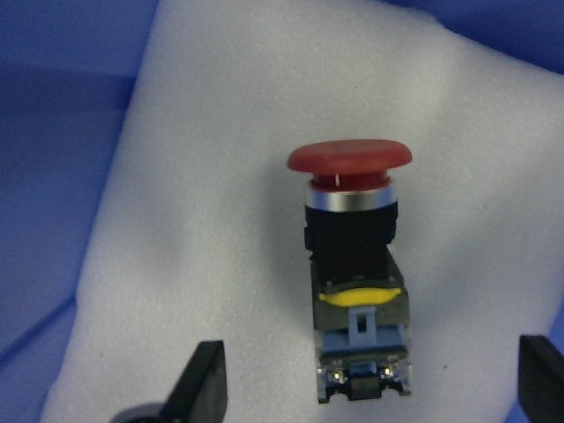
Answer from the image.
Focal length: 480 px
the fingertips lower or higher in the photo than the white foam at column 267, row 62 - Lower.
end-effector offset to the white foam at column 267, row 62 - 1 in left, 4 in up, 1 in forward.
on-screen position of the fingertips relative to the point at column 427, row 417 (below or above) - Above.
